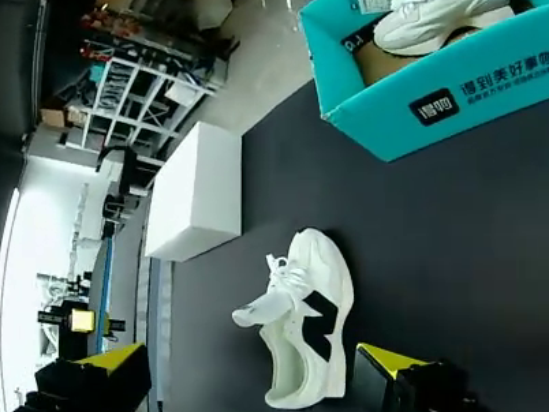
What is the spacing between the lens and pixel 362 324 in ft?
1.294

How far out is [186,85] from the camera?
126.20 inches

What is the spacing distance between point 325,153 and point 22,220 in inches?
187.71

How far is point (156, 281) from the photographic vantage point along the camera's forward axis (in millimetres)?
1220

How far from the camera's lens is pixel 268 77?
2440 mm

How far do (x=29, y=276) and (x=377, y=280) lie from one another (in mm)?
4614

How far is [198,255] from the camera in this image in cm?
87.8

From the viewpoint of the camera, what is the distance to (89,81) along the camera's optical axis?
2.814 metres

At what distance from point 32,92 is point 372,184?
5014 mm

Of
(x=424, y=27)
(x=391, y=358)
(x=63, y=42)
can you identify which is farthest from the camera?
(x=63, y=42)

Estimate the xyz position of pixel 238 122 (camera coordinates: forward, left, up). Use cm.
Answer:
(266.5, 33.4, 81.3)

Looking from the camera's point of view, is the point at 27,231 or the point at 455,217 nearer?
the point at 455,217

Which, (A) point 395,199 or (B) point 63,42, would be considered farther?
(B) point 63,42

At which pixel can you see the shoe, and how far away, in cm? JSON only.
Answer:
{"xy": [302, 315], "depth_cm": 38.1}

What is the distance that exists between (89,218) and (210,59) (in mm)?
2771

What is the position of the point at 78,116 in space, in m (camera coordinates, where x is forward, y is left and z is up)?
(3.671, 3.066, 1.559)

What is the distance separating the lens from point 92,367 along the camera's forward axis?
2.52 inches

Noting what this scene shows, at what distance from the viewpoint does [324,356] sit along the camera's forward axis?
0.366 metres
